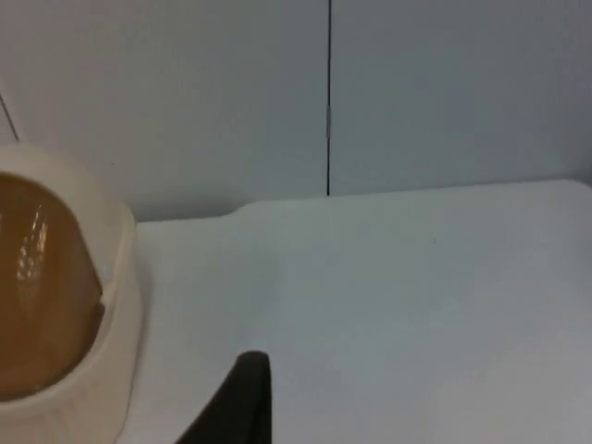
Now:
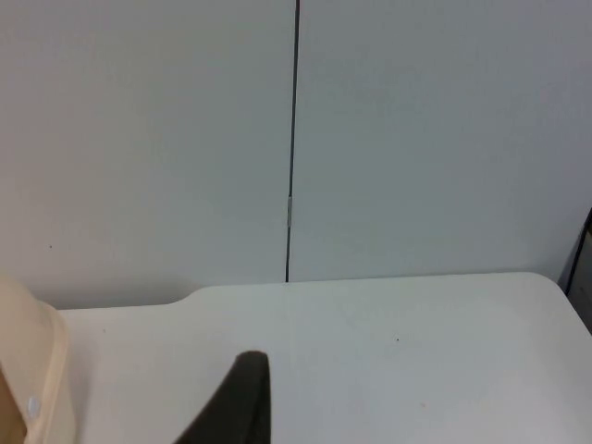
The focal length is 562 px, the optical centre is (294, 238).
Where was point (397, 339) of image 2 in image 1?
[435, 241]
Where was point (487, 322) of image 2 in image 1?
[525, 224]
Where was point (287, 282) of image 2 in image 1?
[328, 195]
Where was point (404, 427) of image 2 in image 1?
[441, 312]
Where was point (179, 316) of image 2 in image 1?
[230, 227]
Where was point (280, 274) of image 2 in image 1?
[322, 188]
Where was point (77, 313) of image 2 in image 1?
[138, 226]
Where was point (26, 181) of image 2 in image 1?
[87, 99]
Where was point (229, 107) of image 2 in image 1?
[268, 14]
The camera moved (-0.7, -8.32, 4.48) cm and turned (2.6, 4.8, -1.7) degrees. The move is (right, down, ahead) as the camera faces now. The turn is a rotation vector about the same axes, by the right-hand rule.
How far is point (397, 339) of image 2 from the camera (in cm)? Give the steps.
In image 1: (435, 241)
Lens distortion: small
With the camera's turn undone = (435, 241) rotated by (-2.6, -4.8, 1.7) degrees = (386, 270)
Shift in y = 270 - 339 = -69 px
Pixels from centre = 270 - 238 = 32 px
Depth = (focal length · move down - pixels from centre · move ahead) / shift = (562 · (-8.32) - 32 · 4.48) / (-69) = (-4675.84 - 143.36) / (-69) = -4819.2 / (-69) = 69.8 cm
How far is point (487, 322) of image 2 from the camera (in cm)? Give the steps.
In image 1: (525, 224)
Lens distortion: small
With the camera's turn undone = (525, 224) rotated by (-2.6, -4.8, 1.7) degrees = (472, 256)
Shift in y = 256 - 322 = -66 px
Pixels from centre = 256 - 238 = 18 px
Depth = (focal length · move down - pixels from centre · move ahead) / shift = (562 · (-8.32) - 18 · 4.48) / (-66) = (-4675.84 - 80.64) / (-66) = -4756.48 / (-66) = 72.1 cm
